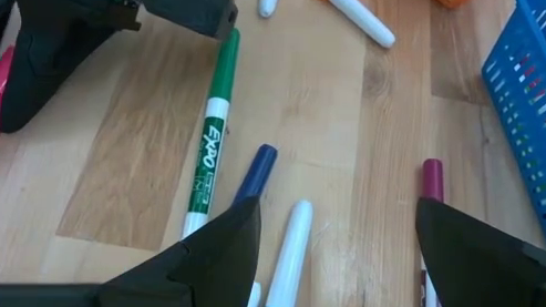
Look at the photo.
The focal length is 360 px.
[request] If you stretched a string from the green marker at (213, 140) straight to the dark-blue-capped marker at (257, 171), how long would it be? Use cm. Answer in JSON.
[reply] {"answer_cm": 2.7}
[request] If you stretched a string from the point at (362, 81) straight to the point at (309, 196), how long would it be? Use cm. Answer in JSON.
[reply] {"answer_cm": 7.9}
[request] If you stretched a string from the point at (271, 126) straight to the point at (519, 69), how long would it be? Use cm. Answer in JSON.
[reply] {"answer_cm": 13.7}
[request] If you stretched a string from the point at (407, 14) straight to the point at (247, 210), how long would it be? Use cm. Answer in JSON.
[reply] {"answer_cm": 20.1}
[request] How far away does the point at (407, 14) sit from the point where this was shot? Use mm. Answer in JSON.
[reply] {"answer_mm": 234}
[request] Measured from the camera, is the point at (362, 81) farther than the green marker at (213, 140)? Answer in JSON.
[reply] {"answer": true}
